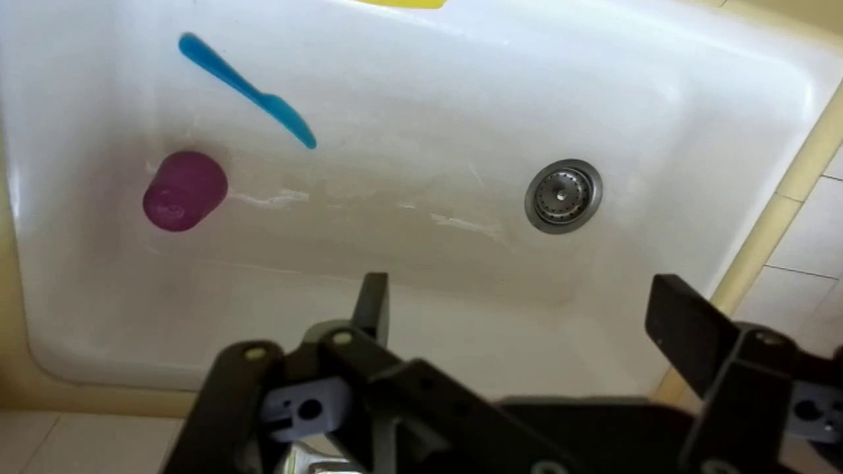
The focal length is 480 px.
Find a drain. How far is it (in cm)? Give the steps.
Position in the image: (563, 196)
Edge pixels: (534, 225), (593, 166)
Apparent size = sqrt((593 - 534)^2 + (225 - 166)^2) = 83 px
Physical size ≈ 11.2 cm
Distance from the camera = focal length * physical size / apparent size = 480 * 11.2 / 83 = 64.8 cm
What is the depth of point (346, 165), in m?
0.597
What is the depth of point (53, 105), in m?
0.418
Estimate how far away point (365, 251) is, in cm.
65.4
